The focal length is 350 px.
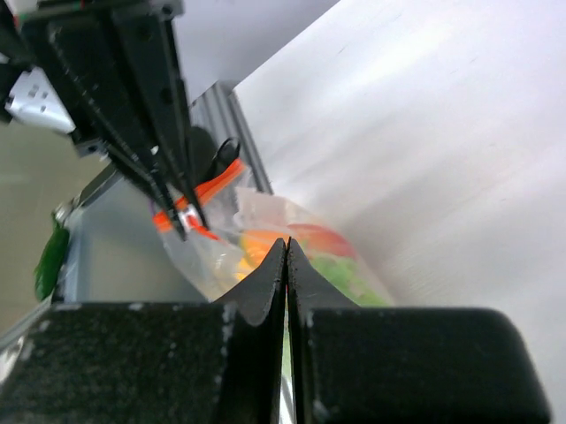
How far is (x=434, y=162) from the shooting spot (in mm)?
413

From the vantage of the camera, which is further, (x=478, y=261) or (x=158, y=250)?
(x=158, y=250)

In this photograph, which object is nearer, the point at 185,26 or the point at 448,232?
the point at 448,232

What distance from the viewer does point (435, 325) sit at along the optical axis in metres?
0.033

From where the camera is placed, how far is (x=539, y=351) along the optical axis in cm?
29.2

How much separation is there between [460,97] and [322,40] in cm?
29.9

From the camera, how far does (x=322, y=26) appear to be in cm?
64.1

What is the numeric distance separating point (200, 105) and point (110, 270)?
0.387 meters

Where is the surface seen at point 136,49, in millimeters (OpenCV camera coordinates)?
(-79, -87, 180)

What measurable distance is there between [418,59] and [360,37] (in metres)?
0.130

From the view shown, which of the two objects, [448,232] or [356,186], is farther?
[356,186]

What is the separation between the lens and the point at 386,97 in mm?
491

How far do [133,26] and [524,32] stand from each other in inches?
18.24

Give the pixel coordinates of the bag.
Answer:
[302,240]

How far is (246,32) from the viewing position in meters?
0.693

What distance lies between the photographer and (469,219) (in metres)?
0.366

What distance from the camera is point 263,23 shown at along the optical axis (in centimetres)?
68.8

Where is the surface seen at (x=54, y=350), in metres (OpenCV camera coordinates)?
(-0.022, 0.013, 0.032)

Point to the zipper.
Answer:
(208, 185)
